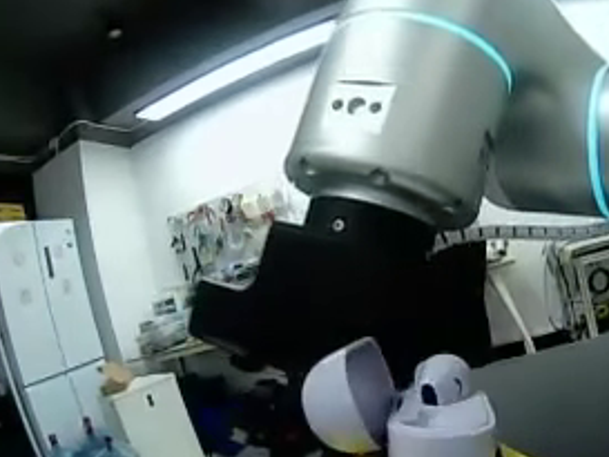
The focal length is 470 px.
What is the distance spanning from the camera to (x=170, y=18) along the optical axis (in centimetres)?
341.3

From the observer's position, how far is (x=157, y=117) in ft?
11.657

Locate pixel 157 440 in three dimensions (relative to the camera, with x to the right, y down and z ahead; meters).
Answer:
(-0.941, 1.179, 2.494)

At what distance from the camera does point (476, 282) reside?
6.614 ft

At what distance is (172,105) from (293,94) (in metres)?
0.927

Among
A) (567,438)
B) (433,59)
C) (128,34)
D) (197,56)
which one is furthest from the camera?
(128,34)

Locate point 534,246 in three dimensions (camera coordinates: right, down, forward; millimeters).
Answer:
(1438, 100, 2715)

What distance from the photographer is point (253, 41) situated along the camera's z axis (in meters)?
3.139

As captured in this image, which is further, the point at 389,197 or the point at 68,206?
the point at 68,206

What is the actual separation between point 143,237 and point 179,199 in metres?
0.490

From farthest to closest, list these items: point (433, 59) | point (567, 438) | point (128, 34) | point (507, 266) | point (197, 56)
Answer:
point (128, 34) > point (197, 56) > point (507, 266) > point (567, 438) > point (433, 59)

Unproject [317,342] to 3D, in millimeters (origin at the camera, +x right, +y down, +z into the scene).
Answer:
(5, 46, 187)

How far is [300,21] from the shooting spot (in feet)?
9.868

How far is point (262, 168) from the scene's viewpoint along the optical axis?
3.581m

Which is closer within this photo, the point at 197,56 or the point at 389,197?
the point at 389,197

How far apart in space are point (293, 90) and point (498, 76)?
3.464 m

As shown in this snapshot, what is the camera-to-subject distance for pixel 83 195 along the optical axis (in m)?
3.539

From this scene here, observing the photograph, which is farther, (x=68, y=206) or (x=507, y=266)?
(x=68, y=206)

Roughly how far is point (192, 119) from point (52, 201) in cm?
143.3

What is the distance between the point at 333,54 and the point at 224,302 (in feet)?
0.406

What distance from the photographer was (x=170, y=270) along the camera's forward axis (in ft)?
12.791

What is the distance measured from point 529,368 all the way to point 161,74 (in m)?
3.573

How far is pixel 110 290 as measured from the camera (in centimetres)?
347.7
